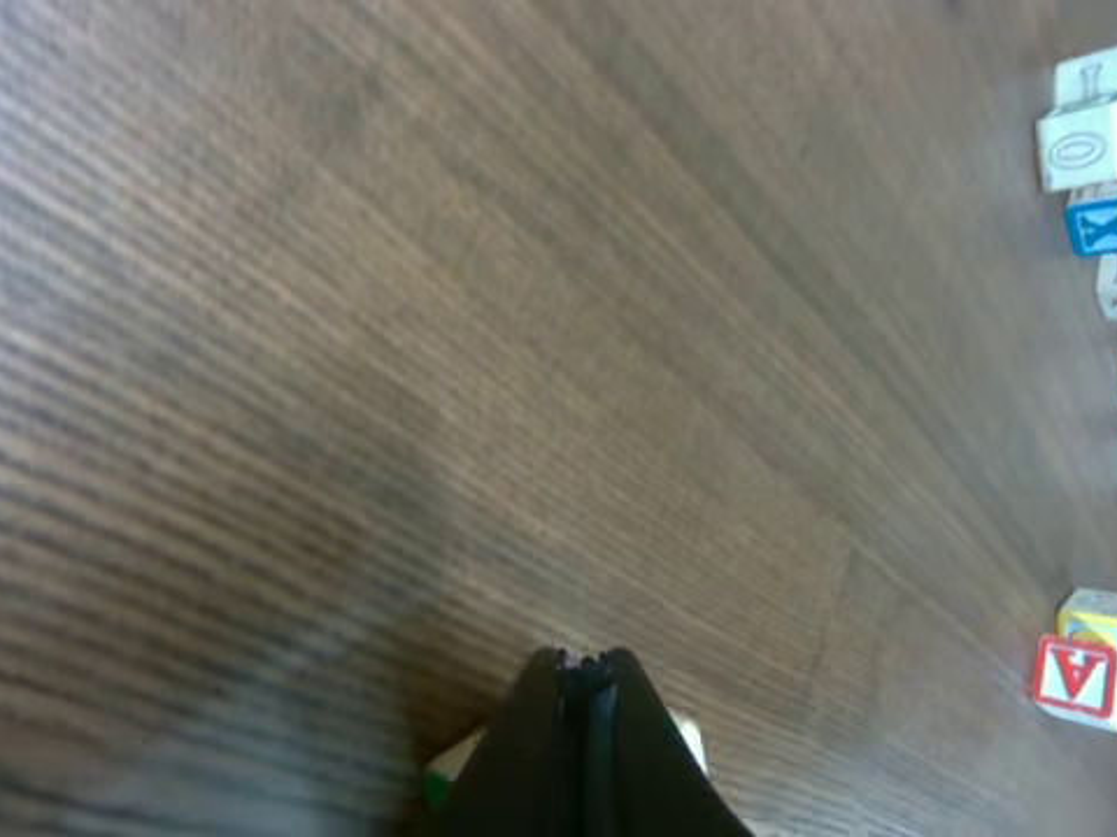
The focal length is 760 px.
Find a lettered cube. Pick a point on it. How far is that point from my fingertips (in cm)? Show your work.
Where the fingertips would meet: at (582, 687), depth: about 9.5 cm
Lettered cube: at (1087, 129), depth: about 29.6 cm
Ahead = object depth - fingertip depth = 29.6 - 9.5 = 20.1 cm
Right of the fingertips: about 19.8 cm
Down from the fingertips: about -14.9 cm
Straight-line distance = sqrt(ahead^2 + right^2 + down^2) = sqrt(20.1^2 + 19.8^2 + (-14.9)^2) = 31.9 cm
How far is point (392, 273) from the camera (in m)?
0.11
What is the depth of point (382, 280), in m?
0.11
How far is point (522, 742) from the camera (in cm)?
6.8
